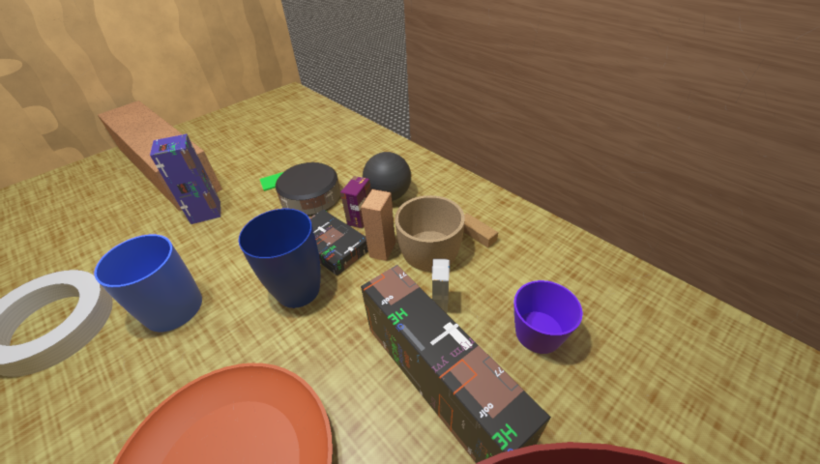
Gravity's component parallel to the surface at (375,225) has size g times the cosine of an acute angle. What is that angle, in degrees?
0 degrees
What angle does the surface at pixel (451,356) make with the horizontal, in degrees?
0 degrees
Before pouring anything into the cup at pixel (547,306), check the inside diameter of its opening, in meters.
0.06 metres
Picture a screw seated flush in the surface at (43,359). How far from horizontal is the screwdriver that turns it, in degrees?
0 degrees
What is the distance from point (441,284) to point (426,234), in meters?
0.12 metres
